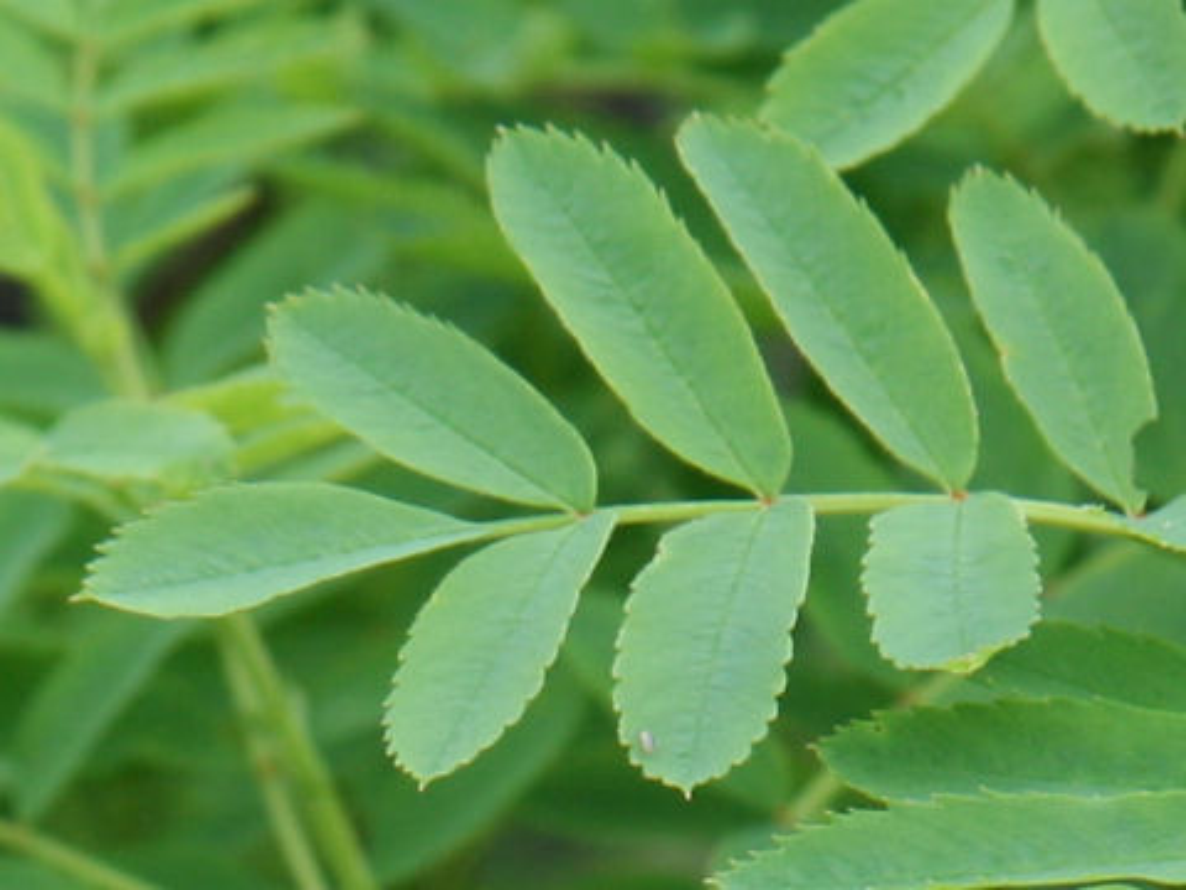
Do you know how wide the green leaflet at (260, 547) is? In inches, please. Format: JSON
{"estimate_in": 0.3}
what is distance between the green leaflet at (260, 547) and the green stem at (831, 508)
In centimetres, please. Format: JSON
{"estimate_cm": 3.8}
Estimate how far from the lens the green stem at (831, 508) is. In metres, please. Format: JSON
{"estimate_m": 0.226}
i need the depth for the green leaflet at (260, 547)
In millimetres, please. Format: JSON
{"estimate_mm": 221}
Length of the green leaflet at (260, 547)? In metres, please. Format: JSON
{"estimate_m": 0.025}
